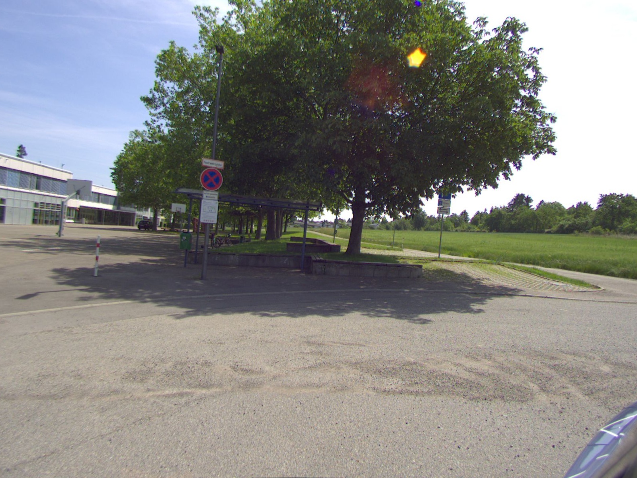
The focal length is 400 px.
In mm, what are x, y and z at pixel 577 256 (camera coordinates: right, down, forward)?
(13315, 873, 21189)

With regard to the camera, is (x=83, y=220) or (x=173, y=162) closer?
(x=173, y=162)

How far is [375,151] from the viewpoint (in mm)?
12704

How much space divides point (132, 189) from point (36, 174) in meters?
12.3

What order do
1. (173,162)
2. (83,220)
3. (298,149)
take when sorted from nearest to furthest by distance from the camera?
(298,149)
(173,162)
(83,220)

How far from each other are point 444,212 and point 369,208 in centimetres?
345

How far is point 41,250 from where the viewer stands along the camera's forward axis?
600 inches

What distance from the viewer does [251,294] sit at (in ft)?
30.1

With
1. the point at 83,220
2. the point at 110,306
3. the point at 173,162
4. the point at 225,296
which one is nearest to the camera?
the point at 110,306

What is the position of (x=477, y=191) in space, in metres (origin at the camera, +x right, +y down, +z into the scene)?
(6.15, -1.79, 15.73)

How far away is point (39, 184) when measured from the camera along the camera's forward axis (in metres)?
52.5

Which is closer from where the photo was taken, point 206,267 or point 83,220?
point 206,267

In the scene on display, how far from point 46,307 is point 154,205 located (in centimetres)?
5398

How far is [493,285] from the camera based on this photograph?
1208 centimetres

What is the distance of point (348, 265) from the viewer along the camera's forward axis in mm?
12999

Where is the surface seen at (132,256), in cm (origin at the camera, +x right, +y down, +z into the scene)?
(-776, 70, 1604)

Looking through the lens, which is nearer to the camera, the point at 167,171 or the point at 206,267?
the point at 206,267

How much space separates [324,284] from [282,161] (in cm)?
478

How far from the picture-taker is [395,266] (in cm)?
1311

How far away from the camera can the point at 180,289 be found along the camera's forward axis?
29.8 ft

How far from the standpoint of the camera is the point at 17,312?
6231 millimetres

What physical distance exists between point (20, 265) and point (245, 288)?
6734 millimetres

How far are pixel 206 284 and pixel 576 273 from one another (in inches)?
624
